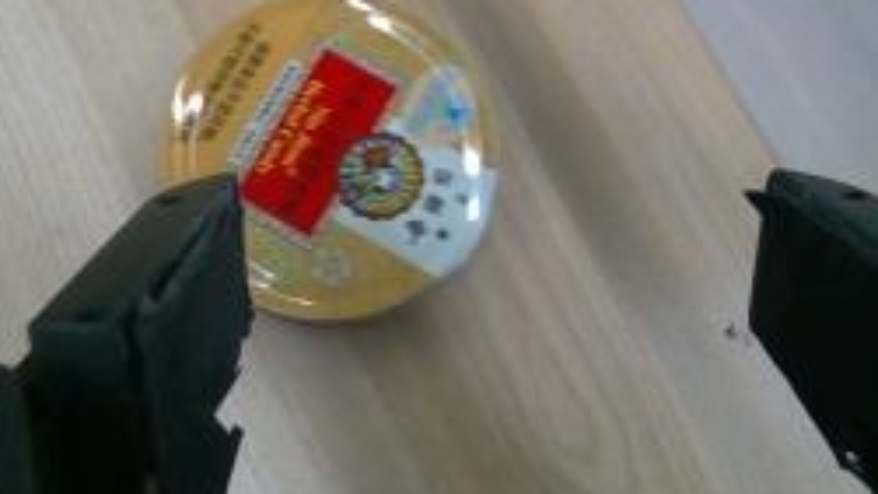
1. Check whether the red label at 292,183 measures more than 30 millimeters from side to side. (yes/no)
No
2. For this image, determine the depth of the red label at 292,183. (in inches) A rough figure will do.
6
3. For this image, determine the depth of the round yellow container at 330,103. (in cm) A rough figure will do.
16
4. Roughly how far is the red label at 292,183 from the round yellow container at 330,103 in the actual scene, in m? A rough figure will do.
0.02
